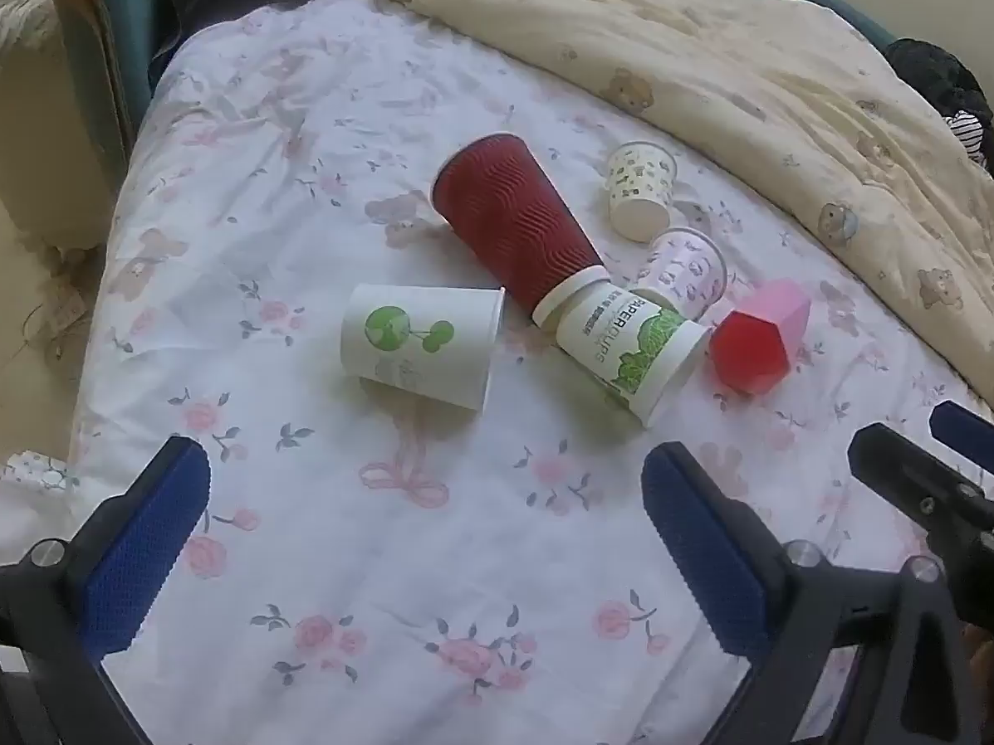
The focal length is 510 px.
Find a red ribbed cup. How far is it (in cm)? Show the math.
Location: (501, 205)
Edges: (471, 249), (556, 190)
Size in the image = sqrt((556 - 471)^2 + (249 - 190)^2) = 103 px
True size: about 7.2 cm
Distance = focal length * true size / size in the image = 510 * 7.2 / 103 = 35.7 cm
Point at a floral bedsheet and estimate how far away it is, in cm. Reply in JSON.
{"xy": [437, 601], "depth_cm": 21.7}
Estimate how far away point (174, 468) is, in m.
0.09
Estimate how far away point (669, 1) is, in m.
0.76
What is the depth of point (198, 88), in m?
0.47
